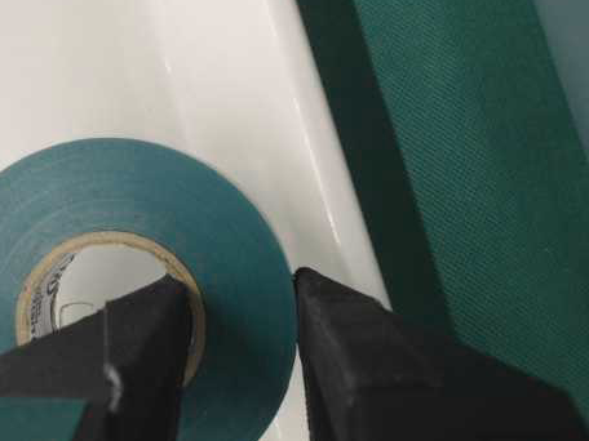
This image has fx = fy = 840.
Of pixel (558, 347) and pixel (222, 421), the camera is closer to pixel (222, 421).
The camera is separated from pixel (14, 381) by 9.1 centimeters.
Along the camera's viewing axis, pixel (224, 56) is 22.1 centimeters out.
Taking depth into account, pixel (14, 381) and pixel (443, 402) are 4.7 centimeters apart.
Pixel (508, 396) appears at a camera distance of 8.9 centimeters.
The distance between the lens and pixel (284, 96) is 20.3 centimeters.
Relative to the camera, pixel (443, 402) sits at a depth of 8.8 centimeters.
